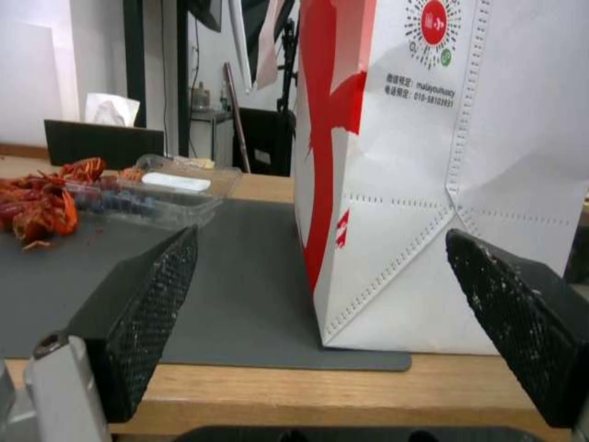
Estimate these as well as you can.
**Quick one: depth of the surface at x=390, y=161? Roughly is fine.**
0.21 m

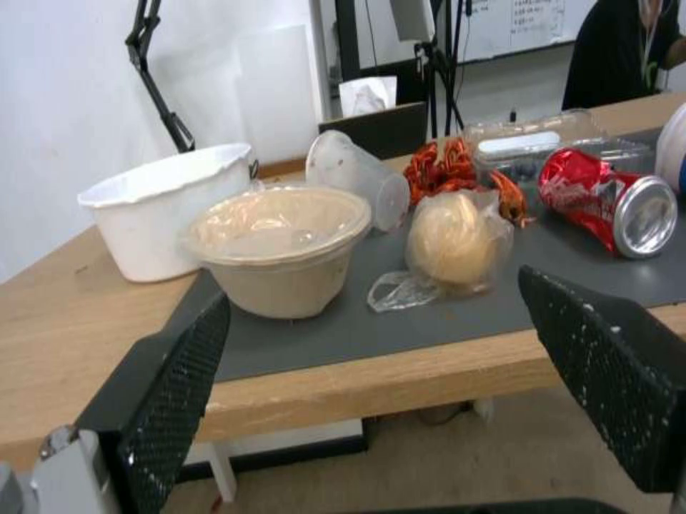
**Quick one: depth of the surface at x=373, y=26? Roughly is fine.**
2.42 m

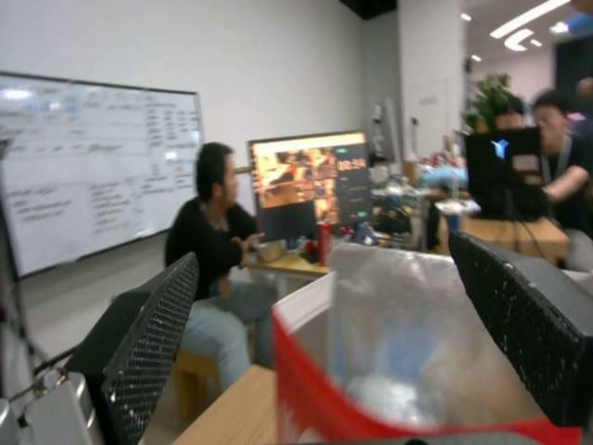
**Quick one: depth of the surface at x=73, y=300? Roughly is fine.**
2.09 m

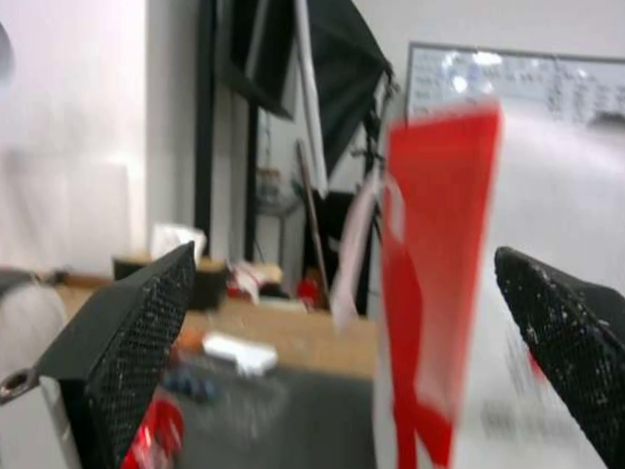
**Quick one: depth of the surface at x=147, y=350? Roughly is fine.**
0.09 m

